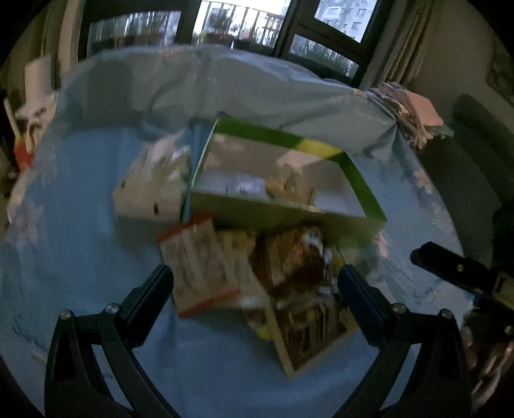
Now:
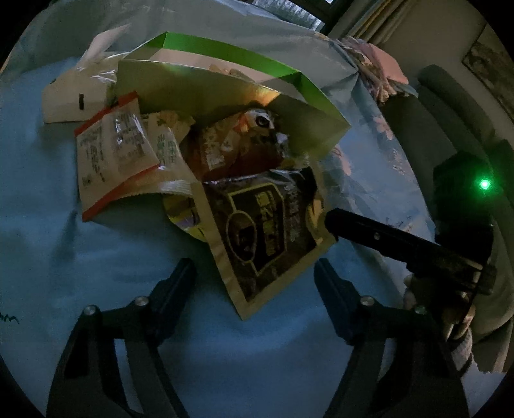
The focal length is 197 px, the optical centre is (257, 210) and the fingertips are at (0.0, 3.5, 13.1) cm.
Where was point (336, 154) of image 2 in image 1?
[375, 239]
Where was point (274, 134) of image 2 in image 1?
[322, 256]
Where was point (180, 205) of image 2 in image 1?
[254, 312]
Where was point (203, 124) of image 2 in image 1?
[266, 235]
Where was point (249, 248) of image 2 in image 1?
[299, 343]
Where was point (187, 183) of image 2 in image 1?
[259, 299]
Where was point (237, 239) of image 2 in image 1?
[292, 338]
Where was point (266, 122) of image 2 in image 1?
[316, 249]
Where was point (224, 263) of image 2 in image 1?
[283, 352]
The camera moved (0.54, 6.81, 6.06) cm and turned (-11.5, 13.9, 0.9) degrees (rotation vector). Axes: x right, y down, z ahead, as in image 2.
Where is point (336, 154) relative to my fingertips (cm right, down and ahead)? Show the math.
Same point in image 1: (375, 239)
Lens distortion: too large to triangulate
Estimated depth ≈ 27.4 cm
Right of the camera ≈ 11.9 cm
Down from the camera ≈ -8.5 cm
Offset = (right, down, depth) - fingertips = (11.9, -8.5, 27.4) - (0.0, 3.5, 13.1) = (11.9, -12.0, 14.3) cm
Between the fingers? no
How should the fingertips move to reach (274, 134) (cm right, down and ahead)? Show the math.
Same point in image 1: (322, 256)
Lens distortion: too large to triangulate
Estimated depth ≈ 14.9 cm
Right of the camera ≈ 1.3 cm
Down from the camera ≈ -6.1 cm
Offset = (right, down, depth) - fingertips = (1.3, -6.1, 14.9) - (0.0, 3.5, 13.1) = (1.3, -9.6, 1.8) cm
Between the fingers? no
